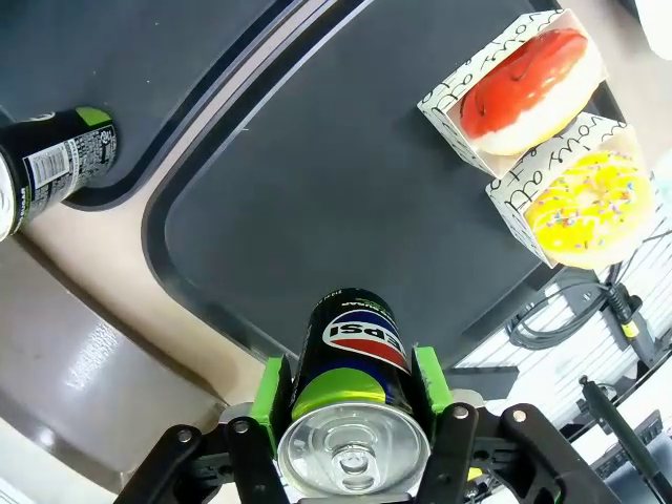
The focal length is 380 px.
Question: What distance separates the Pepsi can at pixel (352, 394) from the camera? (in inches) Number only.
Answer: 4.1

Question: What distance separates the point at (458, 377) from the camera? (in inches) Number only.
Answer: 20.7

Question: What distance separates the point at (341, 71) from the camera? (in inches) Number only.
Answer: 8.5

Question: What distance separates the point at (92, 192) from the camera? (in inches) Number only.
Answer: 9.0

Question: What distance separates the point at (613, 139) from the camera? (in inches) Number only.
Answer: 7.6

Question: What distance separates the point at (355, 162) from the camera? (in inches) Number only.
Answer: 9.5

